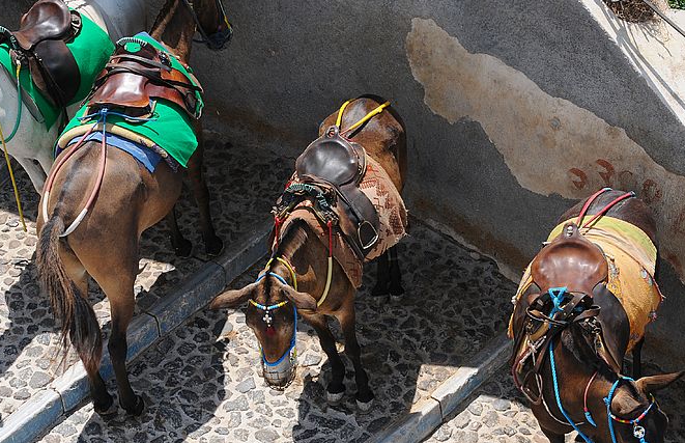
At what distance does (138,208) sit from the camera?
7721 mm

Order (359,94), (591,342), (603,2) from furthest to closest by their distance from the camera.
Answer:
1. (359,94)
2. (603,2)
3. (591,342)

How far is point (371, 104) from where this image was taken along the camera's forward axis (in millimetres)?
8424

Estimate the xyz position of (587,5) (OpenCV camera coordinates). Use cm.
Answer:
(162, -143, 759)

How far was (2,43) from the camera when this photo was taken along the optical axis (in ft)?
28.2

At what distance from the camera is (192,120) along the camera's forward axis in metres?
8.59

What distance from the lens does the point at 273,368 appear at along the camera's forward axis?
7.14 metres

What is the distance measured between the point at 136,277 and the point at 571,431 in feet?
11.4

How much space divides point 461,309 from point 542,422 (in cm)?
186

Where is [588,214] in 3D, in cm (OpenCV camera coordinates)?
(164, -5, 763)

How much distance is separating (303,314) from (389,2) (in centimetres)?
263

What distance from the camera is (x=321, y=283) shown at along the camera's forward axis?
751cm

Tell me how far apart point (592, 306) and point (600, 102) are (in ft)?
5.72

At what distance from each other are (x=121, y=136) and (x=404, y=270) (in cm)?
260

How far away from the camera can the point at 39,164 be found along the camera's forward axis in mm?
9172

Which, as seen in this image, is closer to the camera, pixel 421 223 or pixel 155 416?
pixel 155 416

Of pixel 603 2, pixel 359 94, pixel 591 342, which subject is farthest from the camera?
pixel 359 94

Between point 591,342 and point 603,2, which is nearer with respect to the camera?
point 591,342

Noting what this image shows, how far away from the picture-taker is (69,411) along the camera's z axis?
808cm

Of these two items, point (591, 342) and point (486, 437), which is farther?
point (486, 437)

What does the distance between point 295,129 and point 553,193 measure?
2488mm

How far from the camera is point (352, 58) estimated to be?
9108mm

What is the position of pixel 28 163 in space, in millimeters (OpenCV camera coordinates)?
(-2503, -463, 8929)
